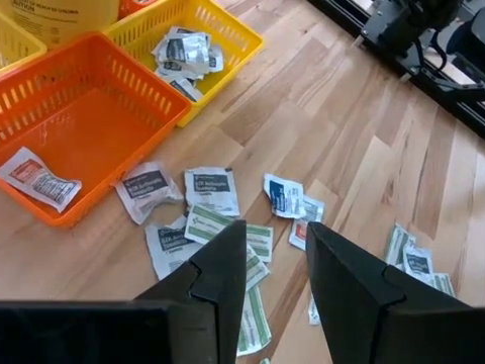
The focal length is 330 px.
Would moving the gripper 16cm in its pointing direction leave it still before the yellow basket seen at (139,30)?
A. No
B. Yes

B. Yes

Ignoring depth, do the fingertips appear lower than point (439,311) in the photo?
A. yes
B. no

B. no

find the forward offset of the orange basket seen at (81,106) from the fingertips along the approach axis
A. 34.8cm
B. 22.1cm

B. 22.1cm

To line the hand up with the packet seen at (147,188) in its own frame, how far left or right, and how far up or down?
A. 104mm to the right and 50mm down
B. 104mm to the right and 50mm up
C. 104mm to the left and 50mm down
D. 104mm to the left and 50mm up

C. 104mm to the left and 50mm down

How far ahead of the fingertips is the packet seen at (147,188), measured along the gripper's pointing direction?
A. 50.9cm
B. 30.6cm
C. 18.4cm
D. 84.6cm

C. 18.4cm

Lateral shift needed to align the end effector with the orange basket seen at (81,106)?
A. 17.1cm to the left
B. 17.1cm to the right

A. 17.1cm to the left

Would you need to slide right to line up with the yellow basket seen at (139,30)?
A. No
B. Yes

A. No

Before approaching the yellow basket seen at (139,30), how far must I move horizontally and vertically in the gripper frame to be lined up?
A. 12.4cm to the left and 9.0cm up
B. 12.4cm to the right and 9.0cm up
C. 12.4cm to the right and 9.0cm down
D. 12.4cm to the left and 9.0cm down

A. 12.4cm to the left and 9.0cm up

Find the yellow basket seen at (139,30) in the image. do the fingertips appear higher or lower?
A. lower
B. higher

A. lower

